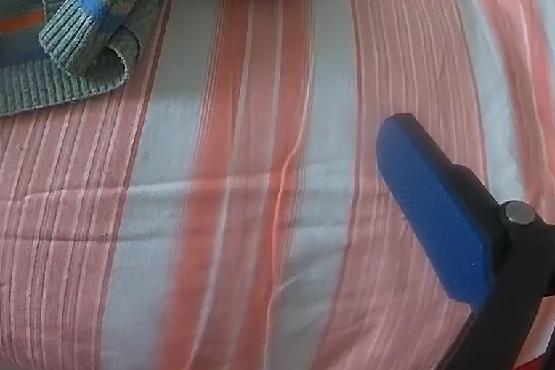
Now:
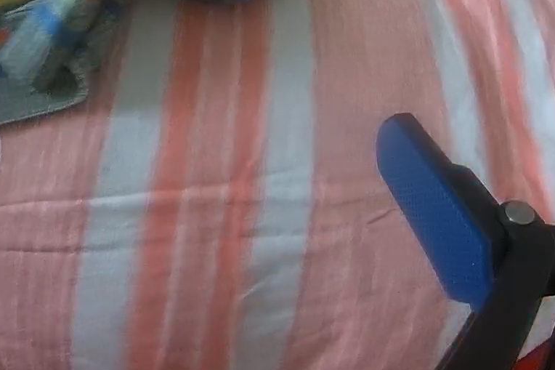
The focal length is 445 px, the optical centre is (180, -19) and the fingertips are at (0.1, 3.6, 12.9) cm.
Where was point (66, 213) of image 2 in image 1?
[103, 201]
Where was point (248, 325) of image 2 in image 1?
[284, 318]
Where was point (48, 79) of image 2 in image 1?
[86, 63]
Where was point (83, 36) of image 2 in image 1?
[126, 19]
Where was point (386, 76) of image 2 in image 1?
[424, 70]
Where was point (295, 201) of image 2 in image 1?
[335, 193]
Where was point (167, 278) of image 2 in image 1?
[207, 270]
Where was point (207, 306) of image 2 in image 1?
[245, 299]
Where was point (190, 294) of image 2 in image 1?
[228, 286]
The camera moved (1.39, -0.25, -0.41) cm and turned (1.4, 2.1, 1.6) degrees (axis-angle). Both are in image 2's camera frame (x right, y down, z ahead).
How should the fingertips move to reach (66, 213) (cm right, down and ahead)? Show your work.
Match in image 1: (103, 201)
Lens distortion: too large to triangulate
Depth by eye ≈ 17.5 cm
Right of the camera ≈ -5.1 cm
Down from the camera ≈ 10.4 cm
From the fingertips = (right, down, depth) - fingertips = (-5.1, 10.4, 17.5) - (0.1, 3.6, 12.9) = (-5.2, 6.8, 4.6) cm
Between the fingers? no
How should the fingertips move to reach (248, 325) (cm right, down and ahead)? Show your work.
Match in image 1: (284, 318)
Lens distortion: too large to triangulate
Depth by eye ≈ 14.6 cm
Right of the camera ≈ 2.9 cm
Down from the camera ≈ 14.6 cm
From the fingertips = (right, down, depth) - fingertips = (2.9, 14.6, 14.6) - (0.1, 3.6, 12.9) = (2.8, 11.0, 1.7) cm
Between the fingers? no
